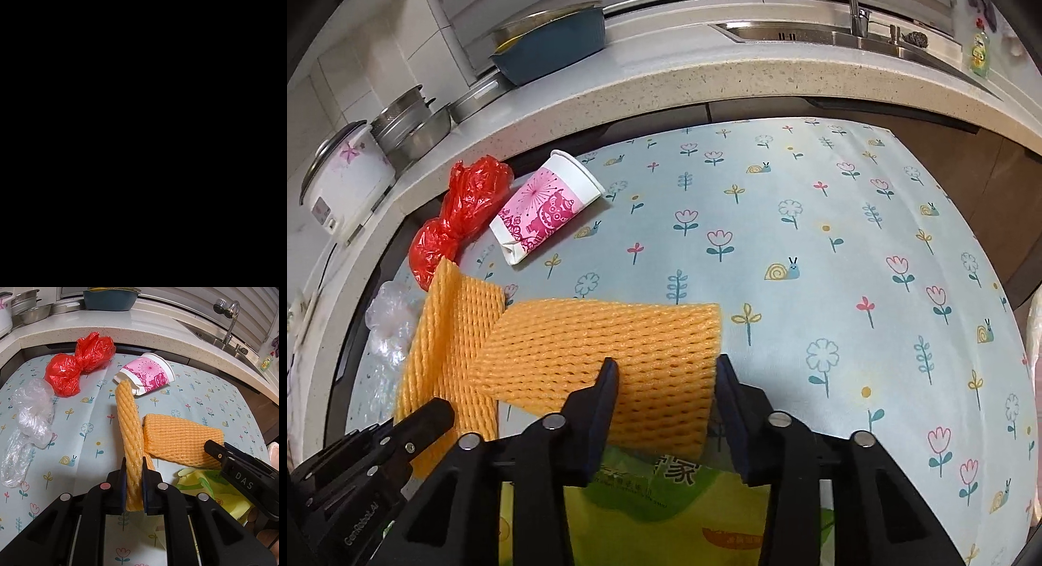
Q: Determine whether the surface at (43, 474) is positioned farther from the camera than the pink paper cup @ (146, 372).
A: No.
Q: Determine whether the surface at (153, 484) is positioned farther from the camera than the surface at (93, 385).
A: No.
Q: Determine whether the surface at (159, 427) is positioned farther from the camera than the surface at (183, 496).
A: Yes.
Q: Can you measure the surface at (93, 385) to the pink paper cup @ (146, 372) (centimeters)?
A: 9.4cm.
